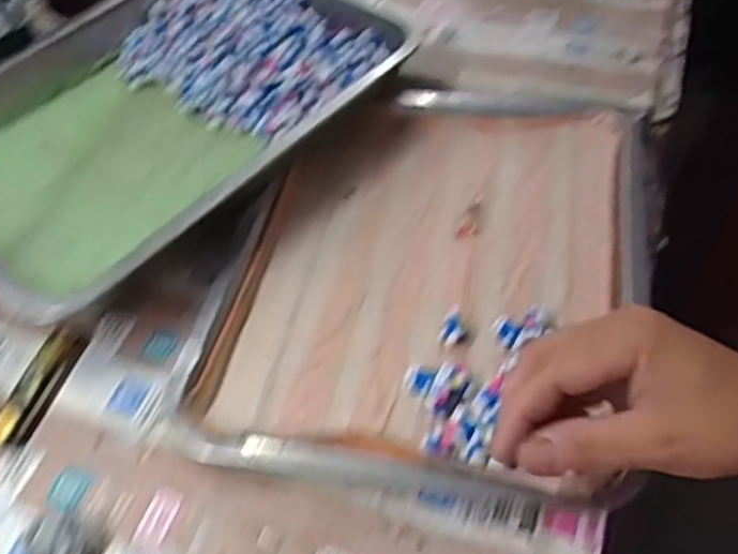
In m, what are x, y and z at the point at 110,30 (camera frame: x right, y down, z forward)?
(-0.217, -0.207, 0.663)

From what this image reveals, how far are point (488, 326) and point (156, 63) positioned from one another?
0.350 meters

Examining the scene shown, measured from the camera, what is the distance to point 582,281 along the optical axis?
1.632 feet

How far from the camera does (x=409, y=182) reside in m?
0.565

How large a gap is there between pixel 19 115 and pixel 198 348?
27.5cm

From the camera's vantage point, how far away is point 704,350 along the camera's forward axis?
0.339 m

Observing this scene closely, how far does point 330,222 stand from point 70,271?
175mm

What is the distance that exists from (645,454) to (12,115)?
0.516 m

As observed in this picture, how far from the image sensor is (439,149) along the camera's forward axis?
1.899 feet

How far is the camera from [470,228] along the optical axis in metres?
0.539

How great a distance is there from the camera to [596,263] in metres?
0.504

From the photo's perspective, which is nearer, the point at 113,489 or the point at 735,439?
the point at 735,439

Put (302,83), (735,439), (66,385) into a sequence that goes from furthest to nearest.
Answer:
(302,83) > (66,385) > (735,439)

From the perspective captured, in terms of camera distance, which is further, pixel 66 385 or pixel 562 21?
pixel 562 21

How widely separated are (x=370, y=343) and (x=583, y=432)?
0.595 ft

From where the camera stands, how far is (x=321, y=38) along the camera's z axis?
0.610 meters

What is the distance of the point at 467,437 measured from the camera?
1.412ft

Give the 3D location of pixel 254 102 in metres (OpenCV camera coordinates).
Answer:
(-0.085, -0.130, 0.588)

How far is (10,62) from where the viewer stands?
0.626 metres

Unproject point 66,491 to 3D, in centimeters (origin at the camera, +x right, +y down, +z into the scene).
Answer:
(-16.2, 11.4, 44.5)

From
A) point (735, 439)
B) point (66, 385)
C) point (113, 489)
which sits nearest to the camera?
point (735, 439)

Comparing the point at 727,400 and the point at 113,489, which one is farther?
the point at 113,489

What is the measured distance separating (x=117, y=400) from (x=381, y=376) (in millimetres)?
155
